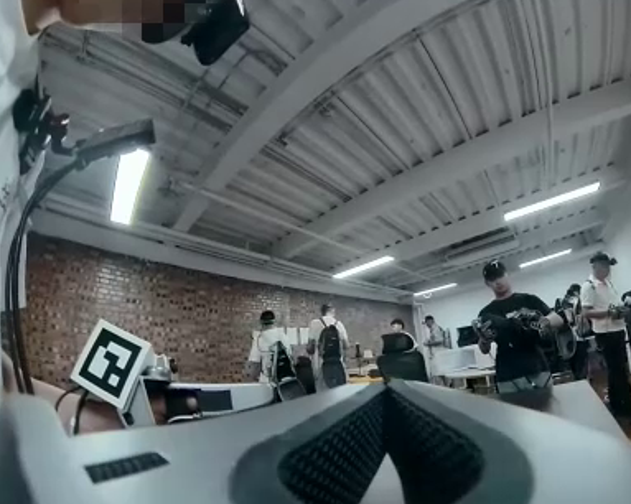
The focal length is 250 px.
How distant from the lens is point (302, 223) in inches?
147.93

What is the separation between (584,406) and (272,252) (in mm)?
4231

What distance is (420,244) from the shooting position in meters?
4.042

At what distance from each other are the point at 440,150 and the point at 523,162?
1.143 metres

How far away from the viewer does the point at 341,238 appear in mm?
4261

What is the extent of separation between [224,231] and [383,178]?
8.361ft

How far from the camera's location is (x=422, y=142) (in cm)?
220.9

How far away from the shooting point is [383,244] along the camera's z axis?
4.504 meters

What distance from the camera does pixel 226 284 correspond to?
12.889 feet

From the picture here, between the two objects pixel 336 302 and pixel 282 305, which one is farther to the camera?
pixel 336 302

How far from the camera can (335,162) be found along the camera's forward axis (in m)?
2.564

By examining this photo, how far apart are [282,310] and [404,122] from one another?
355.6 cm

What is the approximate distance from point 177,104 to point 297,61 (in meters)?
1.094

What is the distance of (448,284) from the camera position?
4.401 metres

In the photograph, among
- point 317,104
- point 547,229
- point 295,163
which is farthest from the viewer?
point 547,229

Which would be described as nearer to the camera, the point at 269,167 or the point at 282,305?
the point at 269,167

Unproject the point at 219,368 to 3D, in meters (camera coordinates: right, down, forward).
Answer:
(-1.411, 1.606, 3.389)

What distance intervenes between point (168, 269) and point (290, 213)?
1.863 metres

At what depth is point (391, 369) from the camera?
1.738 meters

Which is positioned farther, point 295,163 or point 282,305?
point 282,305

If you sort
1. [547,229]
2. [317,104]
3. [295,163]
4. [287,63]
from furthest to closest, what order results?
1. [547,229]
2. [295,163]
3. [317,104]
4. [287,63]

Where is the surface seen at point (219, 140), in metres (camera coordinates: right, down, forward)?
(-0.925, -1.026, 2.280)

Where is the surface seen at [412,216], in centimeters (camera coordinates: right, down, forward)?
(145.1, -55.5, 354.8)
